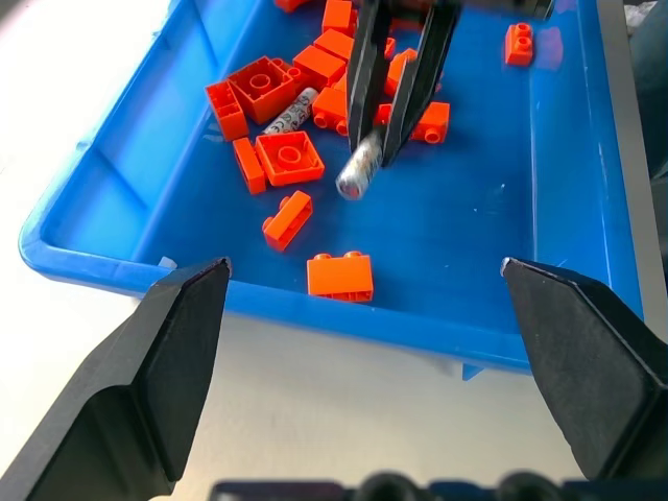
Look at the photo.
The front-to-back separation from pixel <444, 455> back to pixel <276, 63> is 8.4 centimetres.
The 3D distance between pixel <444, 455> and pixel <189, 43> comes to 23.8 centimetres.
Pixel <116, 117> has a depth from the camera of 17.3 centimetres.
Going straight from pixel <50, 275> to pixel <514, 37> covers 28.5 centimetres.
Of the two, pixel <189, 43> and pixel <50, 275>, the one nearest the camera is pixel <50, 275>.
